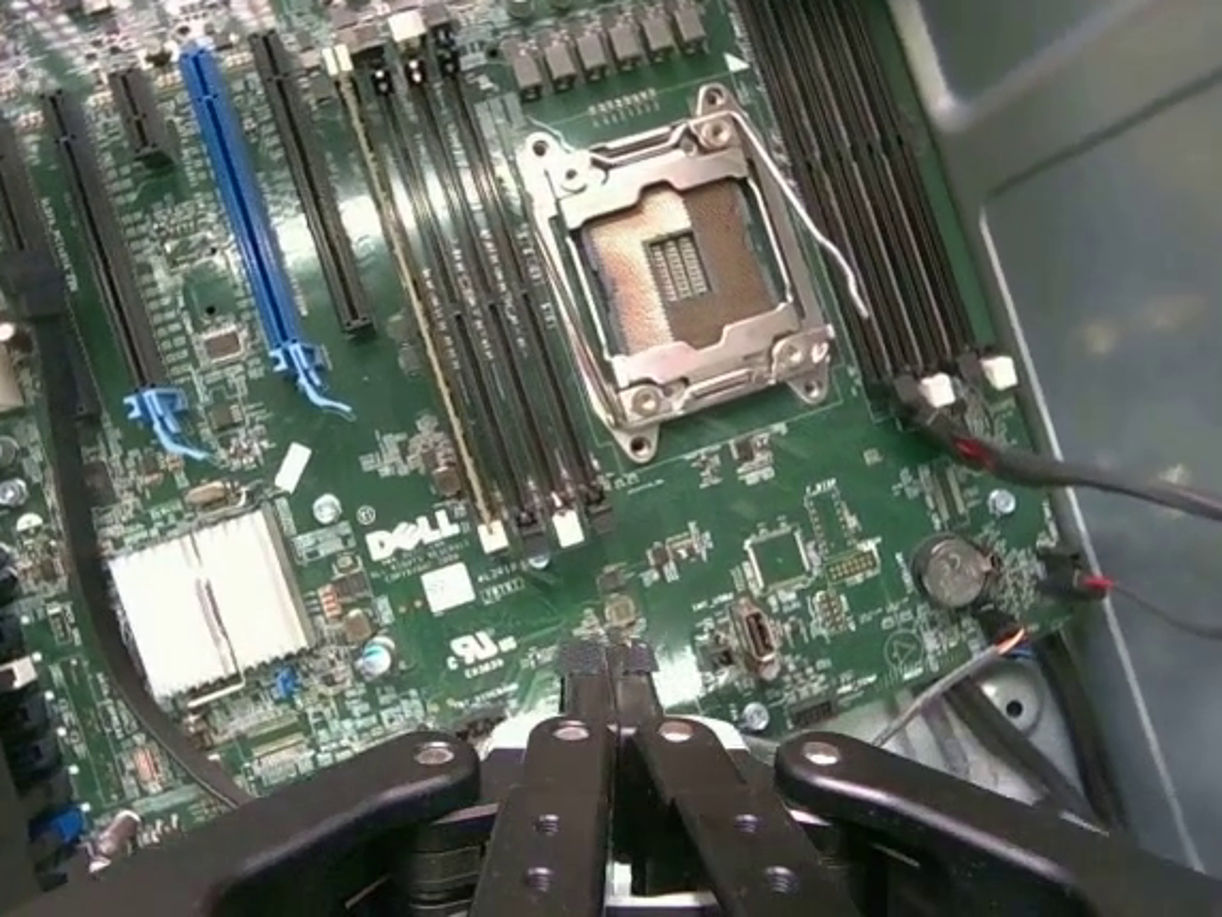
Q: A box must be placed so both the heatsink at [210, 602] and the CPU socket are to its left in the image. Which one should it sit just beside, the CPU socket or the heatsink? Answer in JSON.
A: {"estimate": "the CPU socket"}
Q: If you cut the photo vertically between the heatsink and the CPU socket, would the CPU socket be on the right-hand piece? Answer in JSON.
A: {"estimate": "yes"}
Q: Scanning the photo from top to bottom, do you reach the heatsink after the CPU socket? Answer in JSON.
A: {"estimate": "yes"}
